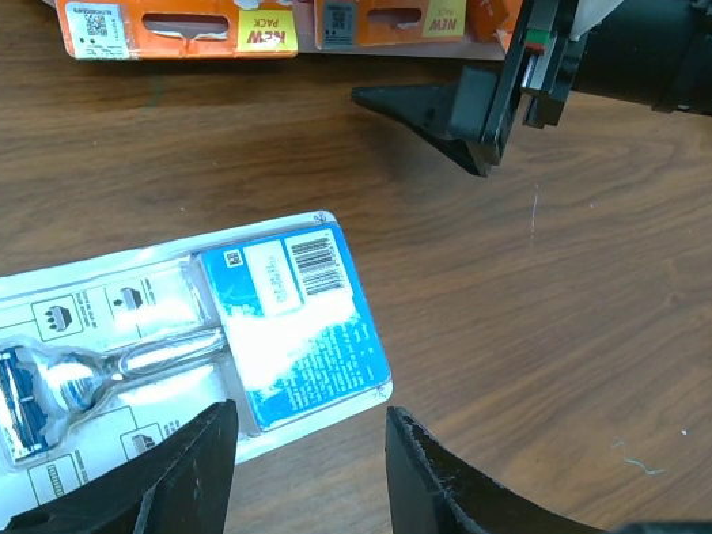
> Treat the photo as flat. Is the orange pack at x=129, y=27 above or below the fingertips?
In the photo, the orange pack at x=129, y=27 is above the fingertips.
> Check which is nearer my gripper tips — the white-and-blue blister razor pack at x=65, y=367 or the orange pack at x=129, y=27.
It's the white-and-blue blister razor pack.
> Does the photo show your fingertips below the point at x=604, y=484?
No.
